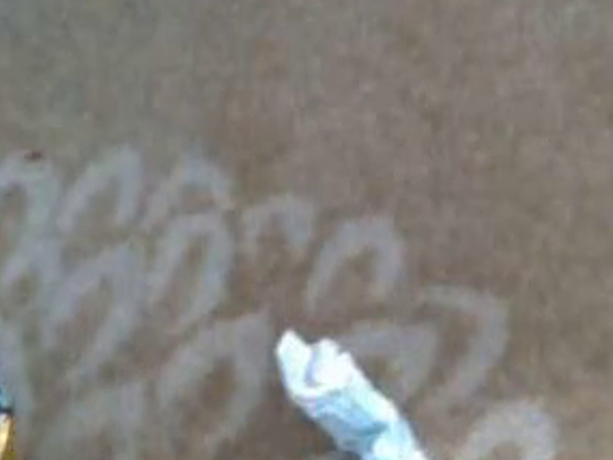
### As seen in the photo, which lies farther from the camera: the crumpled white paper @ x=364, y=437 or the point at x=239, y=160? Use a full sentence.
Between the crumpled white paper @ x=364, y=437 and the point at x=239, y=160, the one lying at greater depth is the point at x=239, y=160.

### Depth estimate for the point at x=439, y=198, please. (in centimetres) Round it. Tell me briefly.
The depth of the point at x=439, y=198 is 32 cm.

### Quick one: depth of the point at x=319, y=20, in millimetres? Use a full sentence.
The distance between the lens and the point at x=319, y=20 is 425 mm.

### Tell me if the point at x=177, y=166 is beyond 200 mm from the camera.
yes

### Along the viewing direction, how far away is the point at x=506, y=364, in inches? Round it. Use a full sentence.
Seen from the camera, the point at x=506, y=364 lies at a depth of 10 in.

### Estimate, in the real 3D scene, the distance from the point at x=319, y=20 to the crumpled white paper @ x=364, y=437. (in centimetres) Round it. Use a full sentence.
From the point at x=319, y=20 to the crumpled white paper @ x=364, y=437 it is 25 cm.

